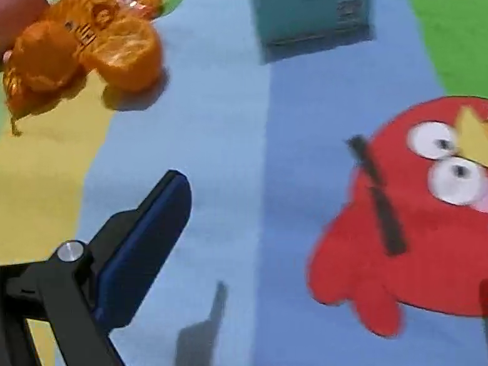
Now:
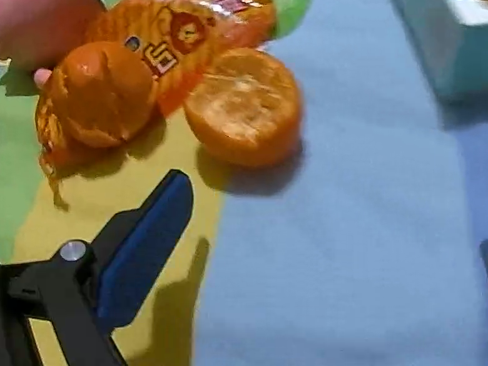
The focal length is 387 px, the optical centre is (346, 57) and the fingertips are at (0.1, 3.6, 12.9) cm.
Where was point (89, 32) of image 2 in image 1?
[40, 22]
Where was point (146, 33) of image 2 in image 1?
[76, 19]
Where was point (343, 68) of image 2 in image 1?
[201, 29]
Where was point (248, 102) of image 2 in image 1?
[126, 46]
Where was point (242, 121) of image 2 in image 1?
[121, 57]
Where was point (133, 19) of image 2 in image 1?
[68, 10]
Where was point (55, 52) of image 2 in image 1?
[18, 38]
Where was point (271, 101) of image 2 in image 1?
[141, 45]
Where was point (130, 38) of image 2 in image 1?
[66, 23]
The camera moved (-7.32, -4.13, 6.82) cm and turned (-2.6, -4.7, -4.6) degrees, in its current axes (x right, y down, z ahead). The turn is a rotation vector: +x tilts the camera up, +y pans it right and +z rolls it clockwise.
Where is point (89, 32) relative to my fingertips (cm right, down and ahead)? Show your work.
In image 1: (40, 22)
Lens distortion: too large to triangulate
Estimated depth ~ 17.0 cm
Right of the camera ~ -13.5 cm
Down from the camera ~ -1.4 cm
Offset = (right, down, depth) - fingertips = (-13.5, -1.4, 17.0) - (0.1, 3.6, 12.9) = (-13.6, -5.0, 4.1) cm
Between the fingers? no
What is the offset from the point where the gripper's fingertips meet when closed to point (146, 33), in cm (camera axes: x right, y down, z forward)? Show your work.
In image 1: (76, 19)
Lens distortion: too large to triangulate
Estimated depth ~ 17.2 cm
Right of the camera ~ -9.9 cm
Down from the camera ~ -1.2 cm
Offset = (right, down, depth) - fingertips = (-9.9, -1.2, 17.2) - (0.1, 3.6, 12.9) = (-10.0, -4.8, 4.3) cm
Between the fingers? no
